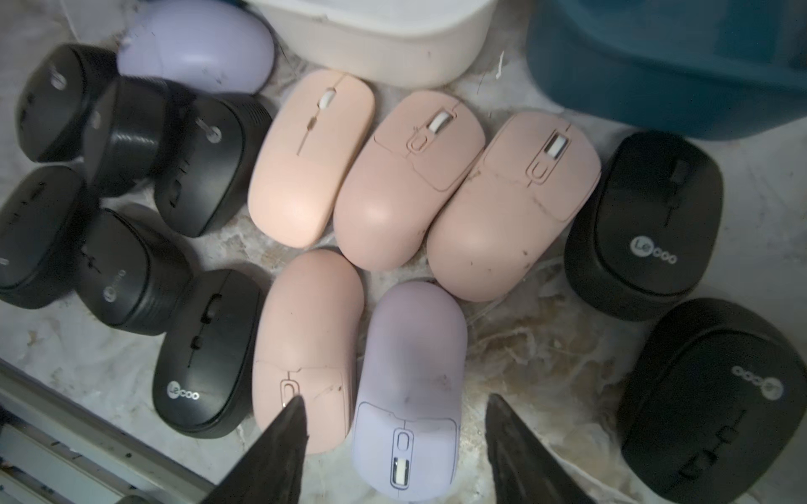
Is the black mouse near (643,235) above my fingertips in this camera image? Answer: Yes.
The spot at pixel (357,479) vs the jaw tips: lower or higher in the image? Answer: Lower.
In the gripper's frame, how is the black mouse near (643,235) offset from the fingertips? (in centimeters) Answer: 12.0 centimeters right, 3.3 centimeters up and 6.5 centimeters forward.
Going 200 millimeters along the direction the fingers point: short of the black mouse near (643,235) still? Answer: No.
